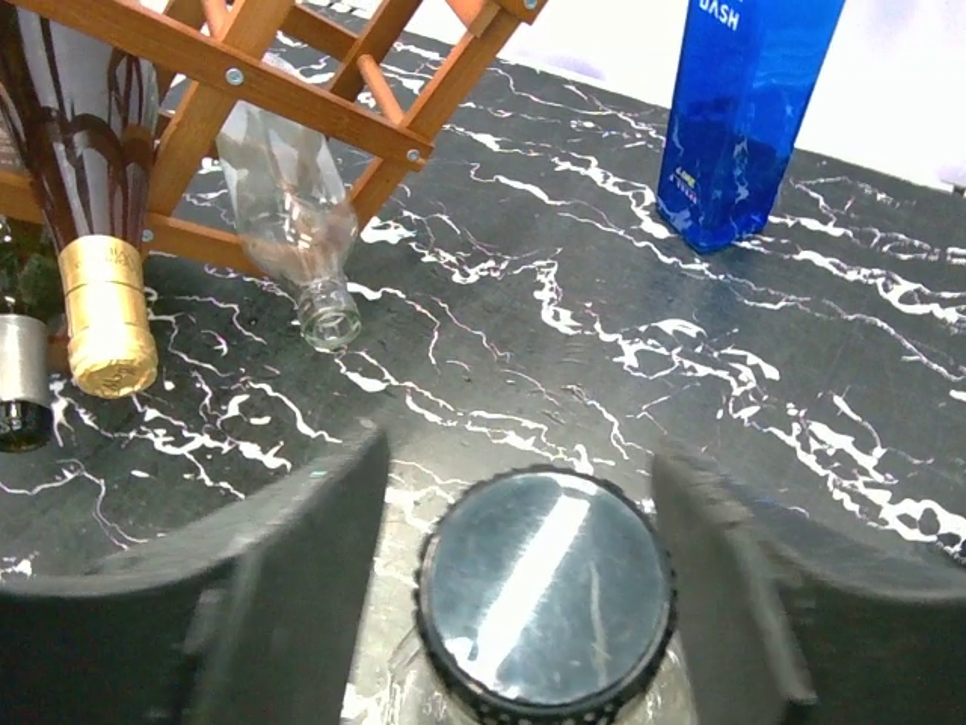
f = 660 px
Q: Which horizontal direction in the frame leads the wine rack seen at (215, 56) to the bottle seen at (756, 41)? Answer in JSON.
A: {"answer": "right"}
Q: The location of the black cap seen at (18, 419): how do I move the bottle seen at (756, 41) there, using the camera's left/right, up/down and forward/back? (Unit: millimeters) Count right and up and forward as positive. Answer in JSON.
A: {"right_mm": -371, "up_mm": -192, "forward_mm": -10}
Q: The wine rack seen at (215, 56) is the goal: which vertical direction on screen gets the black cap seen at (18, 419) there? Answer in JSON.
A: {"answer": "up"}
Q: Would 410 millimeters of travel straight ahead put the fingertips further forward than the wine rack seen at (215, 56)? Answer in JSON.
A: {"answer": true}
